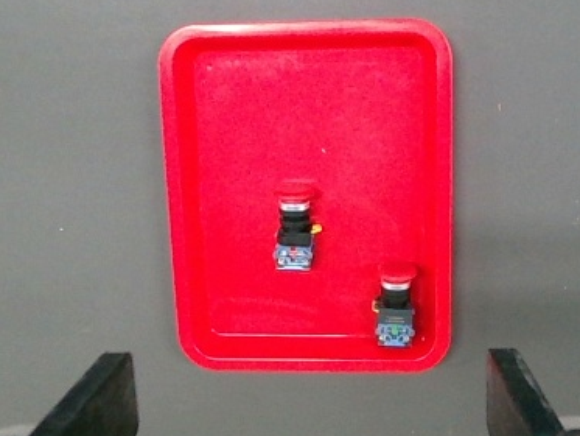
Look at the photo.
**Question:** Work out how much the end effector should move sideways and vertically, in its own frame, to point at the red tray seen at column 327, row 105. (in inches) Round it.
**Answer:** 1 inch to the left / 3 inches up

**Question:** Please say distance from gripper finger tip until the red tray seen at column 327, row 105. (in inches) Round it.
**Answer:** 17 inches

